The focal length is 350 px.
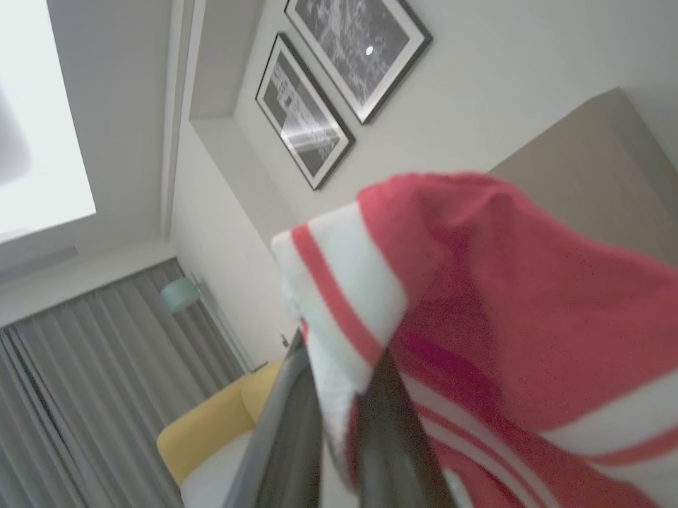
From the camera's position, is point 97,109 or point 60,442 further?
point 60,442

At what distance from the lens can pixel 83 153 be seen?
6.877 feet

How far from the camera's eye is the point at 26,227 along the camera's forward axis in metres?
2.365

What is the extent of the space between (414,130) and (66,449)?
3410mm

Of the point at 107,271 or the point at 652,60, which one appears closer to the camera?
the point at 652,60

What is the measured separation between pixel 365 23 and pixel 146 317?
3.112 m

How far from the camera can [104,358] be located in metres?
2.933

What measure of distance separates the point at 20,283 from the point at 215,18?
2.849 metres

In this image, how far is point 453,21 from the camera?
1.082m

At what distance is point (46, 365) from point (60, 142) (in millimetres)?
1933

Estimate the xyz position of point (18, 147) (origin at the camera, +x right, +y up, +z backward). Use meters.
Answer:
(-1.787, 0.595, -1.854)

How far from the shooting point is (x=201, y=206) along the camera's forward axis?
244.8cm

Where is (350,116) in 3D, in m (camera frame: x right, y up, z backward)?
(0.051, 0.597, -1.524)

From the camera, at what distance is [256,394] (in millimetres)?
2106

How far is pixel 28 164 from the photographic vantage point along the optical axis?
6.529 ft

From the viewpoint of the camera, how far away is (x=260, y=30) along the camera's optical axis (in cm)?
171.0

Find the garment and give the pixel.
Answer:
(554,303)
